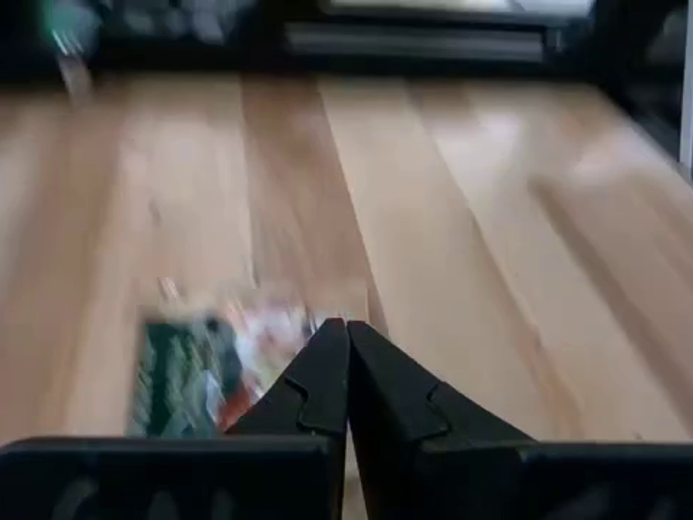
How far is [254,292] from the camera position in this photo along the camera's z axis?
0.545 feet

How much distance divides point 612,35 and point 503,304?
206 mm

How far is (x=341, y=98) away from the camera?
26.7 centimetres

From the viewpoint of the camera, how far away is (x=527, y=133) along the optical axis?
273 mm

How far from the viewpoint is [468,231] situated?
0.208 m

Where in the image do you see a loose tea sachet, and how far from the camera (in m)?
(224, 369), 0.143 m

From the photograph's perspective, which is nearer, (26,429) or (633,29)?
(26,429)

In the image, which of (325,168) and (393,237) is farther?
(325,168)

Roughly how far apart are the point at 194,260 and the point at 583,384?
14.4cm

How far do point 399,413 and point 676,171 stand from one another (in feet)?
0.901

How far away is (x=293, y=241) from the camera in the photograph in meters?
0.187

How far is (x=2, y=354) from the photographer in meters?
0.135

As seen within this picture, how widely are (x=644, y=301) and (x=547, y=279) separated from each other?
0.039 metres

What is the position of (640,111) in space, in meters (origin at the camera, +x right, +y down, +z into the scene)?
(0.178, -0.090, 0.297)

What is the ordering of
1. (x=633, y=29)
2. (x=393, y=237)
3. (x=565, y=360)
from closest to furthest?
(x=565, y=360), (x=393, y=237), (x=633, y=29)

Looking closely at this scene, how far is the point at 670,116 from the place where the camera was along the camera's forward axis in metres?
0.280

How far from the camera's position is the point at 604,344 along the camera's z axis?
0.177 m

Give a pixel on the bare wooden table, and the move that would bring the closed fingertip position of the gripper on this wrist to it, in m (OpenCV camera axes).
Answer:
(467, 217), offset (0.052, -0.039, 0.105)

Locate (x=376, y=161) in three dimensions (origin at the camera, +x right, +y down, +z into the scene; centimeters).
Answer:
(1.4, -4.9, 23.3)
